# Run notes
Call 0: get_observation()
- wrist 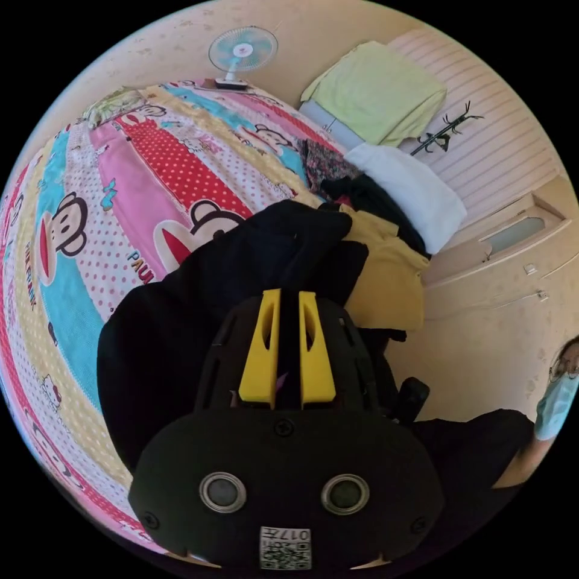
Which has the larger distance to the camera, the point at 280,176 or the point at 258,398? the point at 280,176
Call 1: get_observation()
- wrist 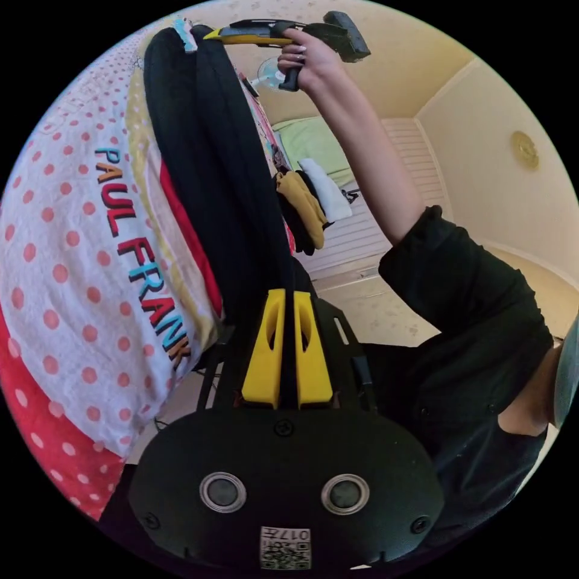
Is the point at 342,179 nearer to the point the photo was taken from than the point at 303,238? nope
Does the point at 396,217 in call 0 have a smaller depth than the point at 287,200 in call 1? yep
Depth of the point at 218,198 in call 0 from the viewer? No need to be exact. 0.34 m
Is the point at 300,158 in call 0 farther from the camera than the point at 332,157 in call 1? nope
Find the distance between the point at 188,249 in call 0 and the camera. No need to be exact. 0.28 m
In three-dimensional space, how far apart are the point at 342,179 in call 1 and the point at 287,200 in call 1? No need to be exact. 2.03 m
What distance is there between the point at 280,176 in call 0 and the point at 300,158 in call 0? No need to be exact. 0.16 m
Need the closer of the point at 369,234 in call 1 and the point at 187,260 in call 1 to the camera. the point at 187,260 in call 1
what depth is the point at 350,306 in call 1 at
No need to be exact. 1.62 m
